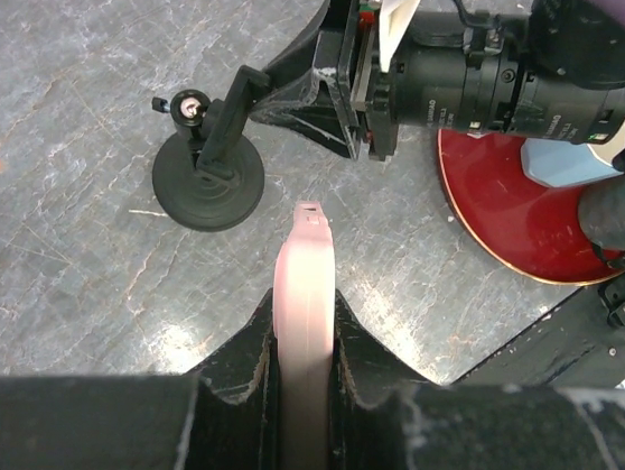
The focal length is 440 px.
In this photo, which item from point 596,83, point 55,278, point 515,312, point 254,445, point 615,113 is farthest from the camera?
point 515,312

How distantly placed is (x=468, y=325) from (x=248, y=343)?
43.6 centimetres

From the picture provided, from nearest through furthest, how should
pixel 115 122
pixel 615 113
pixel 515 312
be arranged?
pixel 615 113 < pixel 115 122 < pixel 515 312

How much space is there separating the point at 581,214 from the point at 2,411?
0.580 meters

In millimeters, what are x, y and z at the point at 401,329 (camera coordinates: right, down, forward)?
(96, 101, 470)

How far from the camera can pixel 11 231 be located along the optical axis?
1.387 feet

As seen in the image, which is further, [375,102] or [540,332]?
[540,332]

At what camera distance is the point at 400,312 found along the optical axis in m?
0.472

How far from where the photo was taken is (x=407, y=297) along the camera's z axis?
47.5cm

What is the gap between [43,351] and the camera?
41.3 centimetres

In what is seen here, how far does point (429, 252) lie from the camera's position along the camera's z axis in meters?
0.485

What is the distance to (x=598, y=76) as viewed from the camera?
169mm

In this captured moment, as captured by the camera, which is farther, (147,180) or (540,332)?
(540,332)

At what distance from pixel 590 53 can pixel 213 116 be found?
0.203m

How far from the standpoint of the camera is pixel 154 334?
431 mm

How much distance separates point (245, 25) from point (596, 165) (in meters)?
0.385

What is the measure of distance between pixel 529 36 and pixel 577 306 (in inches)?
16.52

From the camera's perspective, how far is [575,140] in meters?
0.214

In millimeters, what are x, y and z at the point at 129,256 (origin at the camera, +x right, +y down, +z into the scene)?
(-183, 21, 436)

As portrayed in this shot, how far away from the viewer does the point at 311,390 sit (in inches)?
3.61

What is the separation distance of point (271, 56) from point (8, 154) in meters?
0.286

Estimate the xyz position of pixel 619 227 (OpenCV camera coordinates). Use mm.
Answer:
(322, -8, 455)

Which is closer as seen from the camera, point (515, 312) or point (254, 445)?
point (254, 445)
